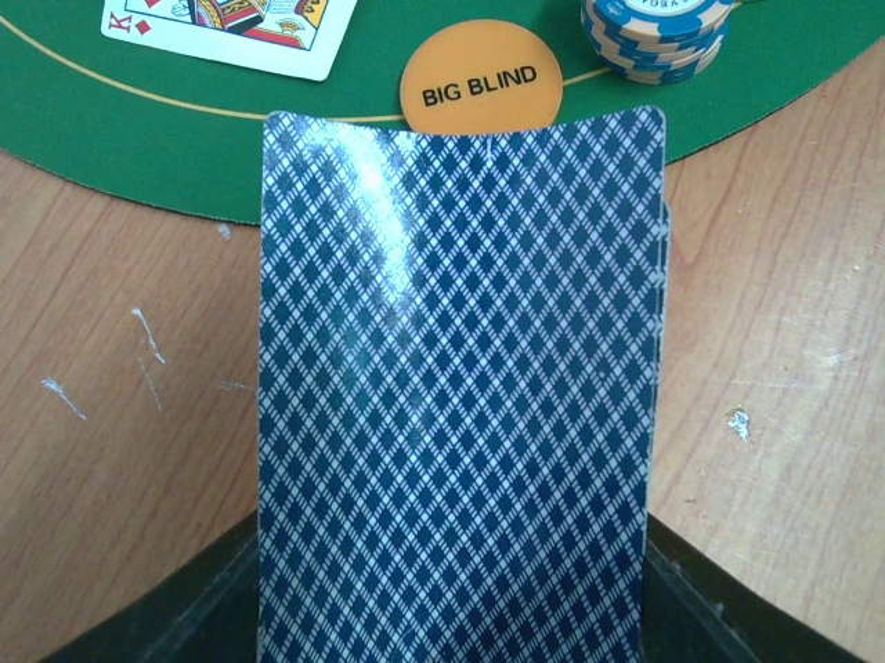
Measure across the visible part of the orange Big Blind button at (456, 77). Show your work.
True size ≈ 4.8 cm
Opposite edges: (401, 81), (560, 71)
Apparent size = √((560 − 401)² + (81 − 71)²) = 159 px
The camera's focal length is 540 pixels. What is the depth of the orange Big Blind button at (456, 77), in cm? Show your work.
Distance = focal length × true size ÷ apparent size = 540 × 4.8 ÷ 159 = 16.3 cm
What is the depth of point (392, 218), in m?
0.075
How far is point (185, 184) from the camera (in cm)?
16.7
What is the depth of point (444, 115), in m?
0.160
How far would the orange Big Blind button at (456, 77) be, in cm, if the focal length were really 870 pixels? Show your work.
Distance = focal length × true size ÷ apparent size = 870 × 4.8 ÷ 159 = 26.3 cm
